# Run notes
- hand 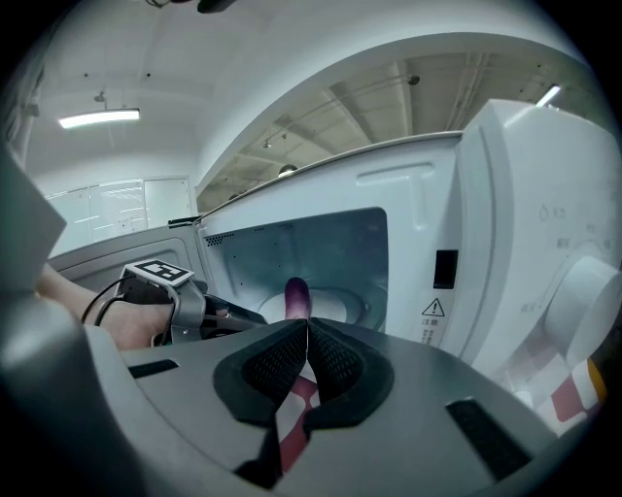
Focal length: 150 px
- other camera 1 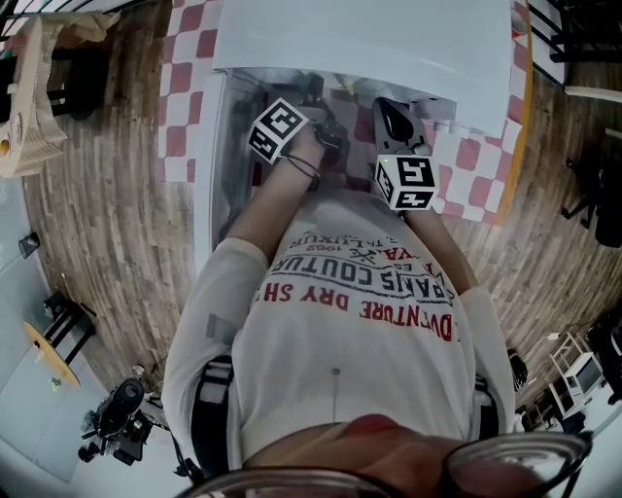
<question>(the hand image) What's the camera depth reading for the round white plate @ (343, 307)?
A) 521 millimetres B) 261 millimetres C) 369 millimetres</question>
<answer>B</answer>
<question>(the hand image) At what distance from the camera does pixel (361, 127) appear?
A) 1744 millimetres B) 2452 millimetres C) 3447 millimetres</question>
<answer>C</answer>
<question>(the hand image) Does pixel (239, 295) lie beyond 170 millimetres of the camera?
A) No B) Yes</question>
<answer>B</answer>
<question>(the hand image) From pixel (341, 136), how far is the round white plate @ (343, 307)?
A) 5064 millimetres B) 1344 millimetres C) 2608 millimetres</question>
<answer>A</answer>
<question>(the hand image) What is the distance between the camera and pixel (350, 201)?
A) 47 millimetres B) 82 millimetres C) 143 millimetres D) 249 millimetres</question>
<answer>B</answer>
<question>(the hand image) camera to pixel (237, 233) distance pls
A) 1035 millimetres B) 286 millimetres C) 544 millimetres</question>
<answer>B</answer>
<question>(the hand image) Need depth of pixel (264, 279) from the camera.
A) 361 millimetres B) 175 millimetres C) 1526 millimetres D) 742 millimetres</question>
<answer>A</answer>
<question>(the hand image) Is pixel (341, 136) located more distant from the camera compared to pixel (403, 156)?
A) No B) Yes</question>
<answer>B</answer>
